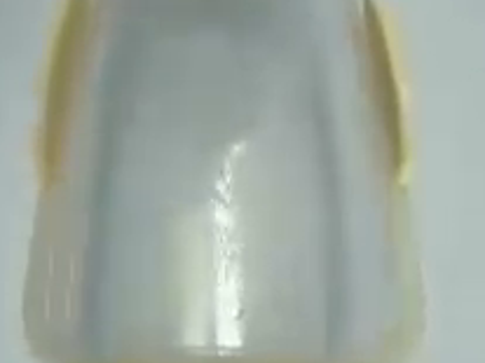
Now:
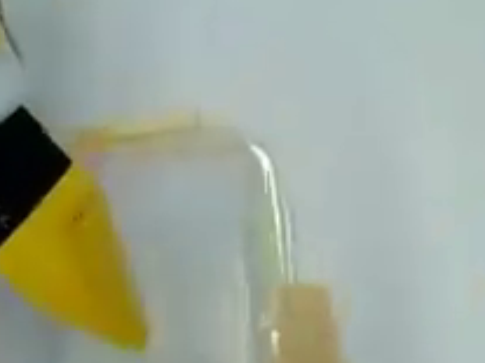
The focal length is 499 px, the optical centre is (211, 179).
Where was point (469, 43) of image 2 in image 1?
out of view
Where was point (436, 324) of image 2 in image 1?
[433, 134]
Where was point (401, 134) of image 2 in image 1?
[396, 3]
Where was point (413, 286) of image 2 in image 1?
[413, 105]
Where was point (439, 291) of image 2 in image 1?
[433, 111]
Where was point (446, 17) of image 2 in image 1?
out of view
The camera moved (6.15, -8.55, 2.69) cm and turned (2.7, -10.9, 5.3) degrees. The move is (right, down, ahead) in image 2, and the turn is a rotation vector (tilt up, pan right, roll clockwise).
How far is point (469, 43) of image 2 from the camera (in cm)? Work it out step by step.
In image 1: out of view, so can't triangulate
Depth ≈ 24.6 cm
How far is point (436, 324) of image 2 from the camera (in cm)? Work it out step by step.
In image 1: (433, 134)
Lens distortion: too large to triangulate
Depth ≈ 18.7 cm
